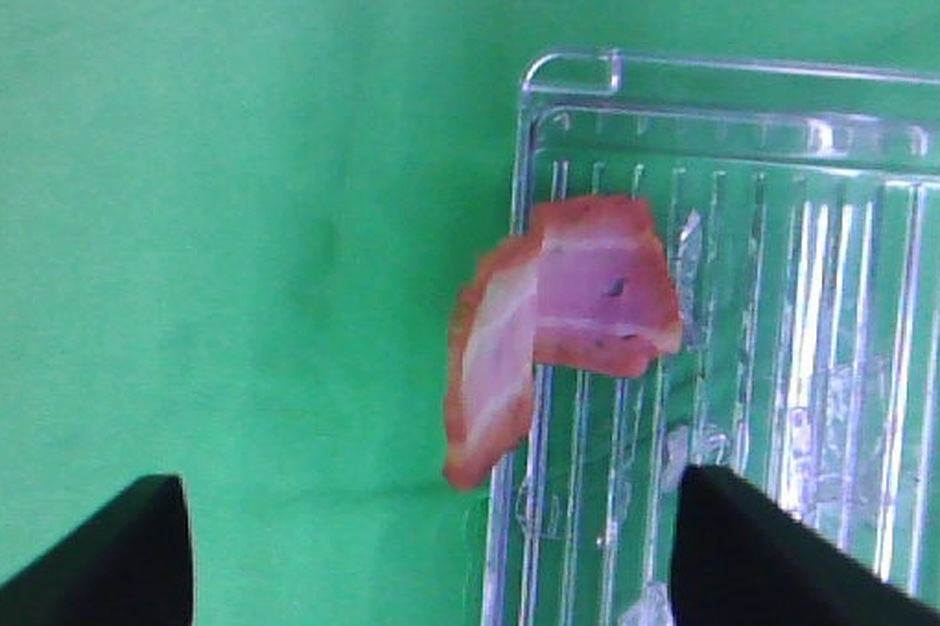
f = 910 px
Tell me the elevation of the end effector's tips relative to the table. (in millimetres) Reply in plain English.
The drop is 131 mm.

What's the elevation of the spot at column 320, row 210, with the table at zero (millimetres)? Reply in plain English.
It's 0 mm up.

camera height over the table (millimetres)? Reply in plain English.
The camera is at 250 mm.

